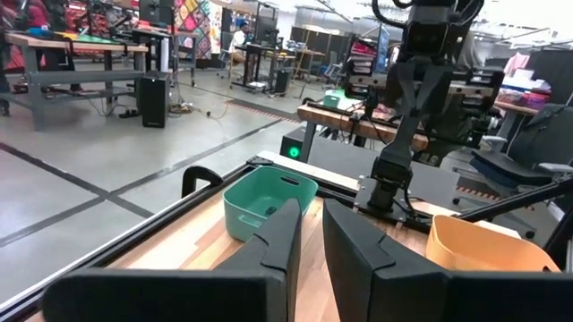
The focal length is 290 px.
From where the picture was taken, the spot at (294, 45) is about 567.7 centimetres away.
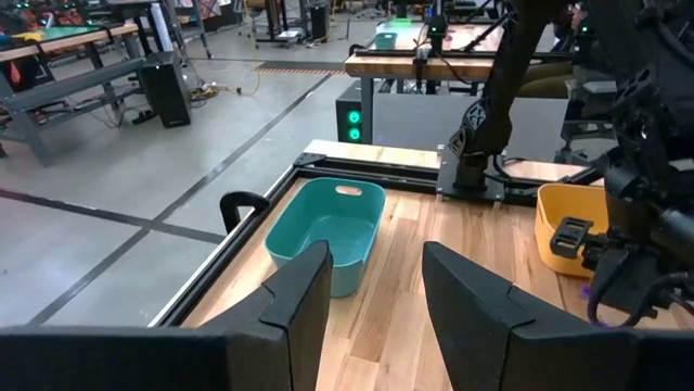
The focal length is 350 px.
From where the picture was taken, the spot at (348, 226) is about 63.2 centimetres away.
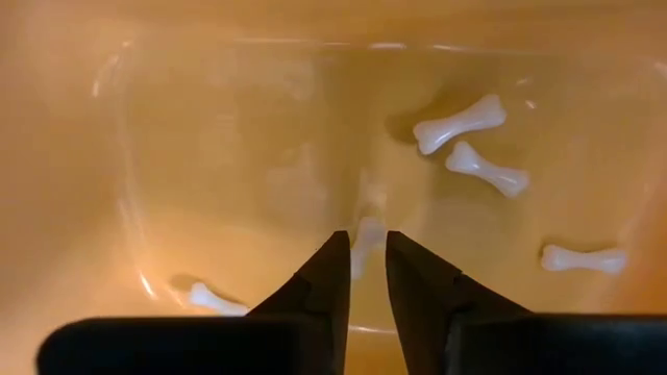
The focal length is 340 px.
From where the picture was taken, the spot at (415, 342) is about 7.7 centimetres away.
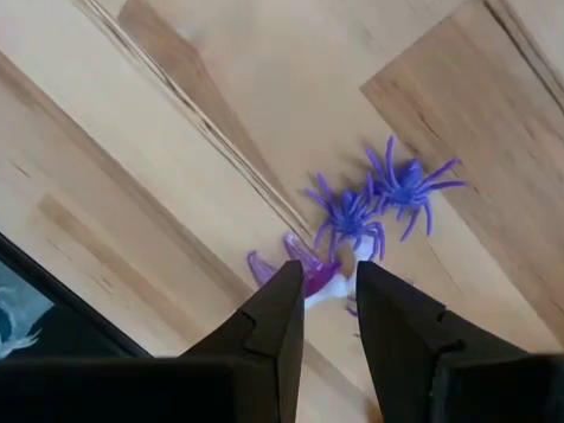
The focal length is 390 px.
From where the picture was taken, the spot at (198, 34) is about 11.2 centimetres away.
